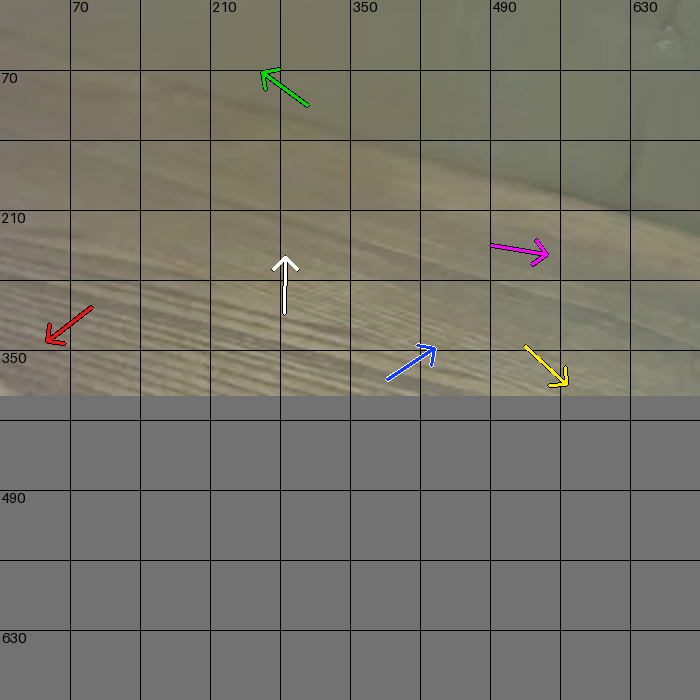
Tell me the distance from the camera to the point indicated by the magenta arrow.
0.550 meters

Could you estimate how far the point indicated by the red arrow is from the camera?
0.436 meters

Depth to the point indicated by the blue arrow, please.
0.445 meters

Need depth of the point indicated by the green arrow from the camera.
0.743 meters

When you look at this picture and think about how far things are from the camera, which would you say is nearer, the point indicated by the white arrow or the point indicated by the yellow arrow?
The point indicated by the yellow arrow

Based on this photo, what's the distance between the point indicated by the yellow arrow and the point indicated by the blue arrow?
0.073 meters

